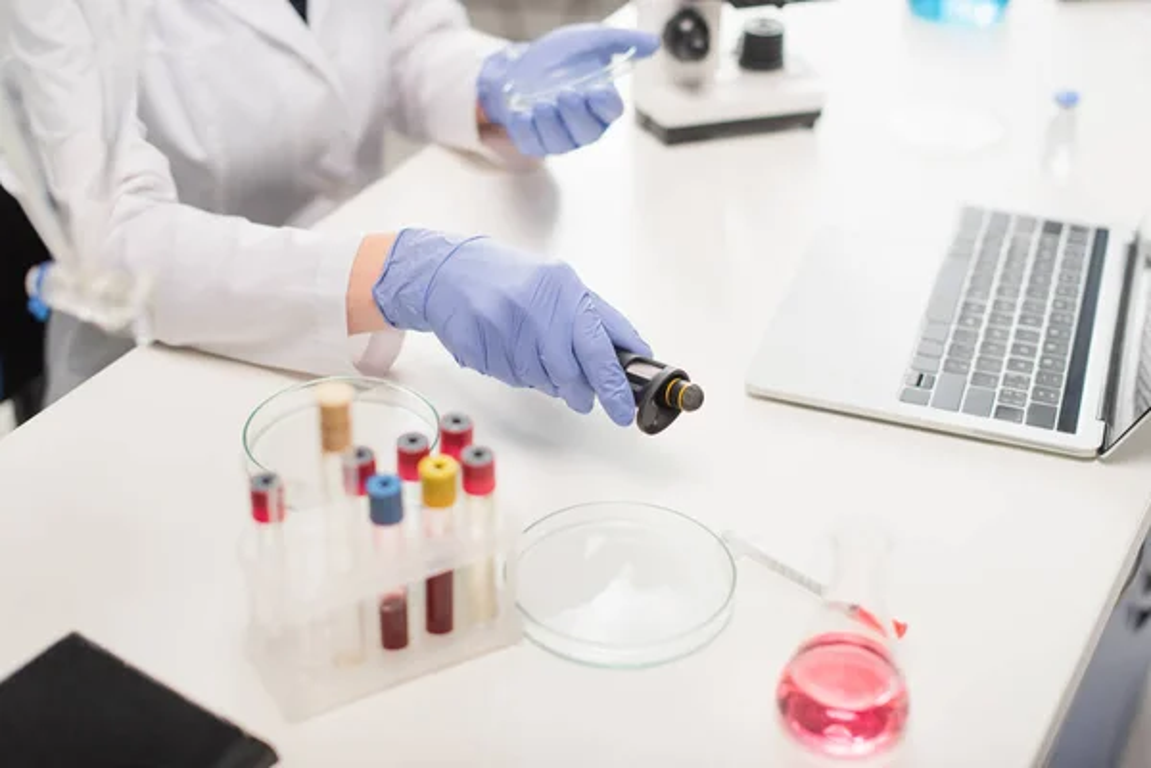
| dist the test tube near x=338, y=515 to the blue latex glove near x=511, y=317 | 0.2 m |
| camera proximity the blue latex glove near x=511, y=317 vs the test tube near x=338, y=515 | the test tube |
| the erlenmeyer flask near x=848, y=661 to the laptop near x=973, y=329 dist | 0.3 m |
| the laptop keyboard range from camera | 1.3 m |
